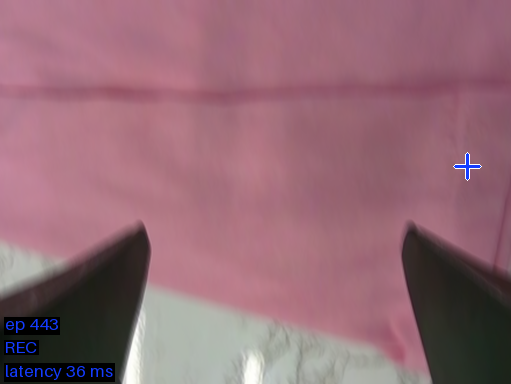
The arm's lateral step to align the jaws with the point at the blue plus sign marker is three inches to the right.
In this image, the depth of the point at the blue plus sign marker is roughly seven inches.
